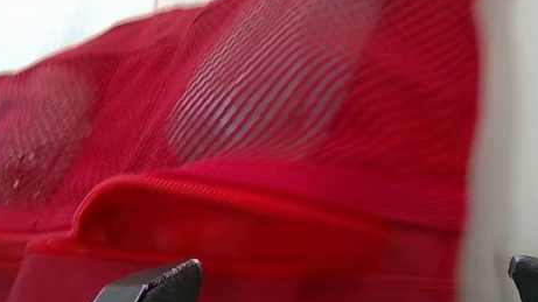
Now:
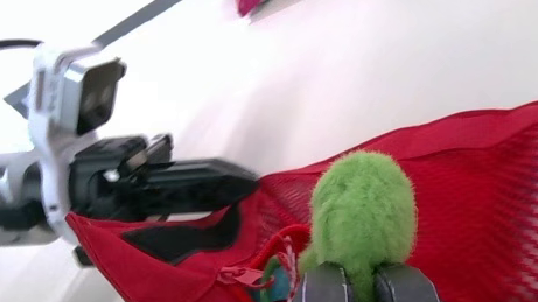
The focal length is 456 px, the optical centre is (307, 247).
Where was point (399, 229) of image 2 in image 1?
moved
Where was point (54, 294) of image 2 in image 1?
out of view
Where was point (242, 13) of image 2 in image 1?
out of view
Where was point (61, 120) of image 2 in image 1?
out of view
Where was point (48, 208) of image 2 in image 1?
out of view
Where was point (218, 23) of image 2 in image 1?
out of view
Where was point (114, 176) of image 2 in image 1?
out of view
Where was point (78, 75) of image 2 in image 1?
out of view
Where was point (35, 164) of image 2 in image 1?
out of view
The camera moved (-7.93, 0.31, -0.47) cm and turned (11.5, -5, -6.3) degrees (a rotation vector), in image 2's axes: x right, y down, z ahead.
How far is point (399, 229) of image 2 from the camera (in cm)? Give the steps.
In image 1: it moved, so can't triangulate
Depth by eye ≈ 9.3 cm
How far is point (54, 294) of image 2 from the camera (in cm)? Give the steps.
In image 1: out of view, so can't triangulate
Depth by eye ≈ 35.2 cm
